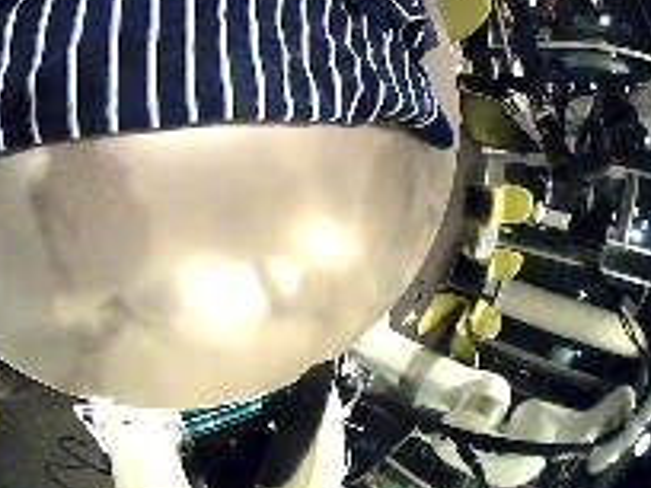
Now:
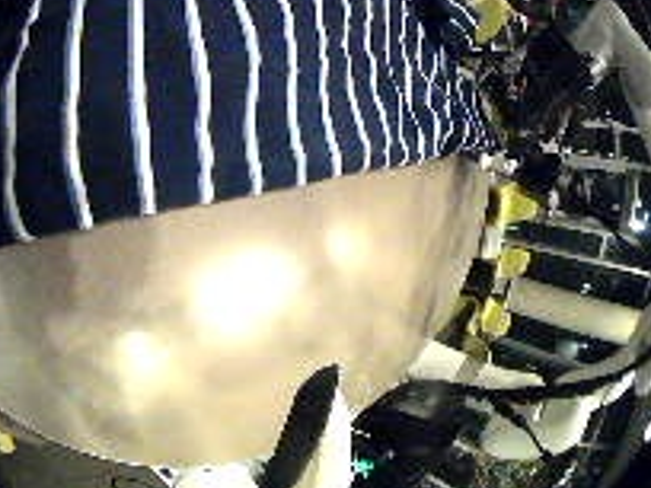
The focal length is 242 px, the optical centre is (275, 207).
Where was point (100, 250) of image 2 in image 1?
[14, 173]
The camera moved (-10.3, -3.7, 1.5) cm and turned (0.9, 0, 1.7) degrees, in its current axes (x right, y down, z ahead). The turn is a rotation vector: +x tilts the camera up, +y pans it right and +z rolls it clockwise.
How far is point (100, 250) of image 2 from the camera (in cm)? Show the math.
Match in image 1: (14, 173)
Lens distortion: too large to triangulate
Depth ≈ 9.9 cm
